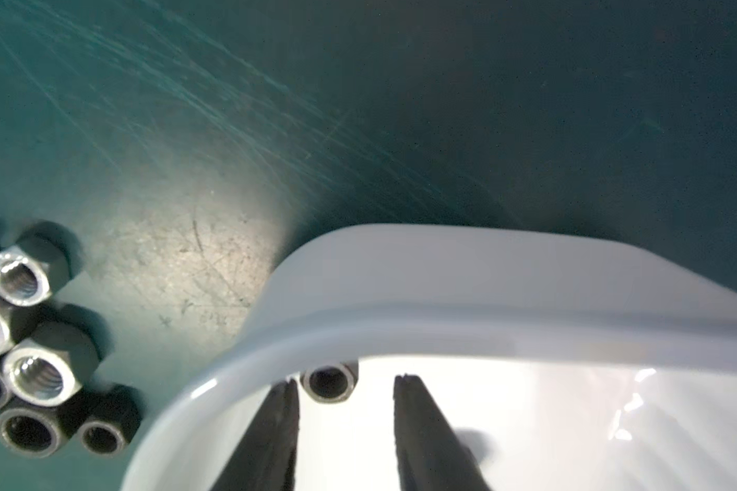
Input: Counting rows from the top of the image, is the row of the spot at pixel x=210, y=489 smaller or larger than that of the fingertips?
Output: larger
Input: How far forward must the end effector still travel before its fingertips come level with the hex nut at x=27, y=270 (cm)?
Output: 3.0 centimeters
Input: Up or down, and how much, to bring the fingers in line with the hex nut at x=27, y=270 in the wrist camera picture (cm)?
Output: 2.2 centimeters up
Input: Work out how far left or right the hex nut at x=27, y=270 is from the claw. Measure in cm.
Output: 10.1 centimeters left
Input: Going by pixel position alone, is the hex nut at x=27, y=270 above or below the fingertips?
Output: above
